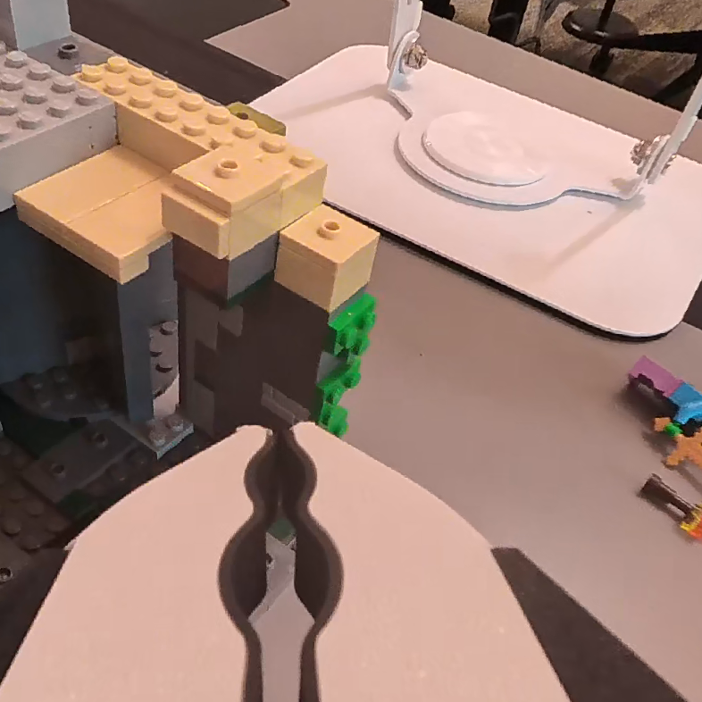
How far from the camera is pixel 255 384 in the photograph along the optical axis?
0.192 metres

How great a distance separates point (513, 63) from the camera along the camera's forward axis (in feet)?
1.598

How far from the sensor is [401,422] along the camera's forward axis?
245 mm

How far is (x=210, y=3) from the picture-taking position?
0.482m

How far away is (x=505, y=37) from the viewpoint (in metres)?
1.926

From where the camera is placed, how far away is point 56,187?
0.524ft

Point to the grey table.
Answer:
[539,551]

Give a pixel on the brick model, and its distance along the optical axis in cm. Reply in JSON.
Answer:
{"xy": [19, 272], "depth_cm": 19.0}
